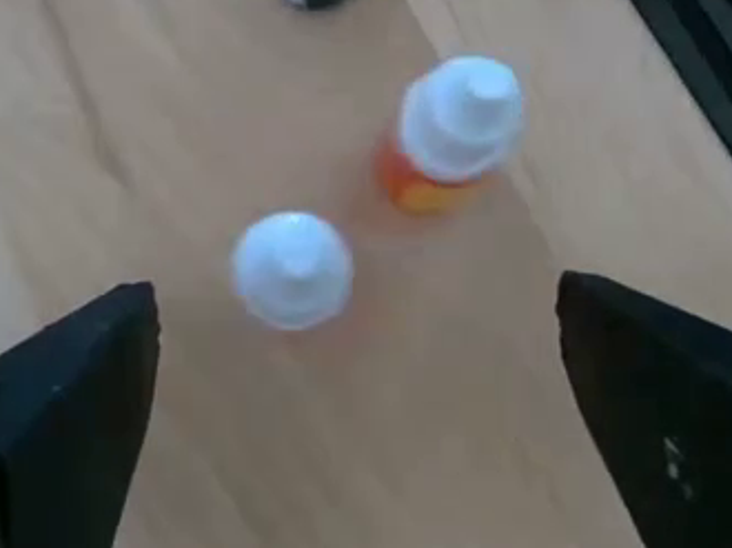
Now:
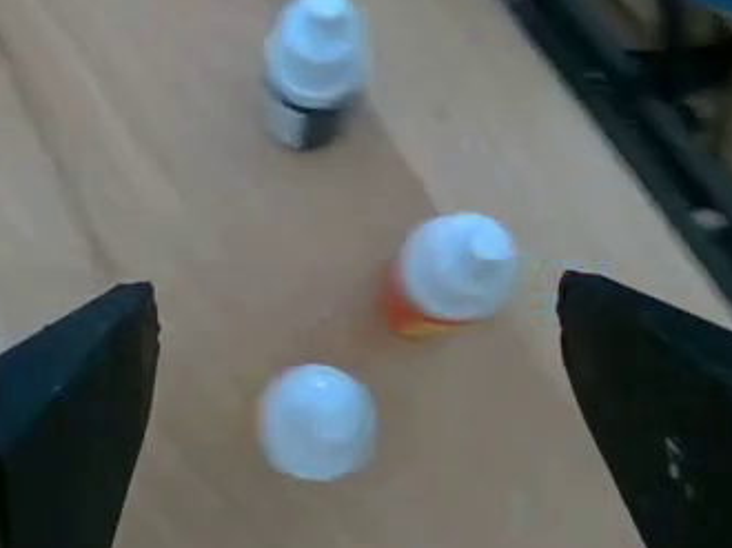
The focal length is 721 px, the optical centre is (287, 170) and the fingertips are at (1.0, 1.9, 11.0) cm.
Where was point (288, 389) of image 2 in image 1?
[262, 229]
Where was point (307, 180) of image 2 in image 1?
[312, 43]
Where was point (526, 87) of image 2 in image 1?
out of view
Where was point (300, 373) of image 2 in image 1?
[277, 218]
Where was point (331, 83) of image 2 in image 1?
out of view
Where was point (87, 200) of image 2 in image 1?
[79, 51]
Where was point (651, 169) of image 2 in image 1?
[689, 56]
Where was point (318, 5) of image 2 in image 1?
out of view
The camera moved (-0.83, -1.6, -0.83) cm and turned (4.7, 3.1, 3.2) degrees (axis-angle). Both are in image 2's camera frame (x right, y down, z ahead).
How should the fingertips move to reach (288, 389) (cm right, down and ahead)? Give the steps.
In image 1: (262, 229)
Lens distortion: small
With the camera's turn undone = (262, 229) rotated by (-4.7, -3.1, -3.2) degrees = (227, 292)
Disparity in y = 292 - 389 = -97 px
Pixels from centre = 292 - 170 = 122 px
Depth = (focal length * move down - pixels from centre * move ahead) / disparity = (721 * (-1.6) - 122 * (-0.83)) / (-97) = (-1153.6 - (-101.26)) / (-97) = -1052.34 / (-97) = 10.8 cm
Right of the camera = (x - centre x) * depth / focal length = (288 - 287) * 10.8 / 721 = 0.0 cm
Down from the camera = (y - centre y) * depth / focal length = (389 - 170) * 10.8 / 721 = 3.3 cm
From the fingertips = (right, down, depth) - fingertips = (0.0, 3.3, 10.8) - (1.0, 1.9, 11.0) = (-1.0, 1.4, -0.2) cm
Would closing now pinch that exact spot? maybe
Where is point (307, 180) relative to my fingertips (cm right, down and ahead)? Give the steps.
In image 1: (312, 43)
Lens distortion: small
With the camera's turn undone = (312, 43) rotated by (-4.7, -3.1, -3.2) degrees = (268, 103)
Disparity in y = 103 - 180 = -77 px
Pixels from centre = 103 - 170 = -67 px
Depth = (focal length * move down - pixels from centre * move ahead) / disparity = (721 * (-1.6) - (-67) * (-0.83)) / (-77) = (-1153.6 - 55.61) / (-77) = -1209.21 / (-77) = 15.7 cm
Right of the camera = (x - centre x) * depth / focal length = (307 - 287) * 15.7 / 721 = 0.4 cm
Down from the camera = (y - centre y) * depth / focal length = (180 - 170) * 15.7 / 721 = 0.2 cm
From the fingertips = (right, down, depth) - fingertips = (0.4, 0.2, 15.7) - (1.0, 1.9, 11.0) = (-0.6, -1.7, 4.7) cm
Would closing now pinch that exact spot? no
